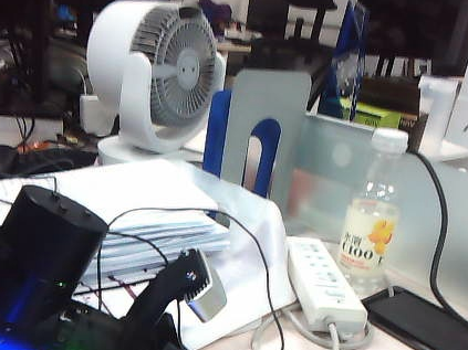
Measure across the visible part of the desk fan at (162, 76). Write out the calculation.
Physical span ≈ 24.1 cm
Edges: (90, 76), (224, 76)
Span in the image = 224 - 90 = 134 px
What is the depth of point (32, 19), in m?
1.06
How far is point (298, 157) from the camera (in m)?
0.81
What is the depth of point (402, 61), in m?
4.98
